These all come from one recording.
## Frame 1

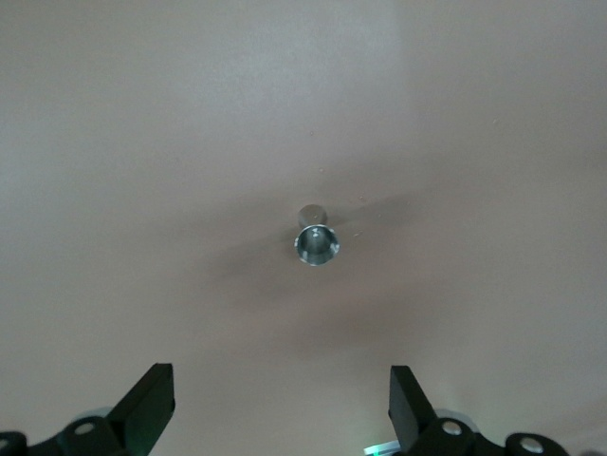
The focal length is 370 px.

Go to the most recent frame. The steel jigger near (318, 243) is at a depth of 43.0 centimeters.
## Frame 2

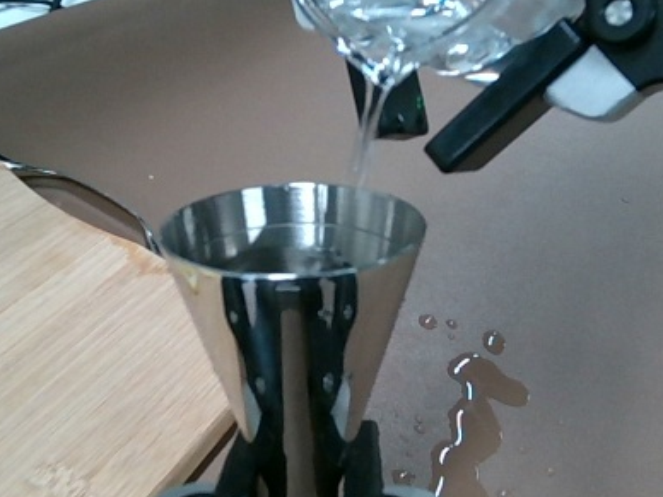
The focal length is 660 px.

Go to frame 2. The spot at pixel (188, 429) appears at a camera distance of 22.9 centimeters.
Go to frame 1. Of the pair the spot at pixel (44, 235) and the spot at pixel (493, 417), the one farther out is the spot at pixel (493, 417).
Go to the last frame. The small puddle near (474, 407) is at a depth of 27.7 centimeters.
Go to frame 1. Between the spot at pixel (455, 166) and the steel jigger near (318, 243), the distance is 22.7 centimeters.
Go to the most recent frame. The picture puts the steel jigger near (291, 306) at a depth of 10.1 centimeters.
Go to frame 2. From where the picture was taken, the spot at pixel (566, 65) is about 14.9 centimeters away.
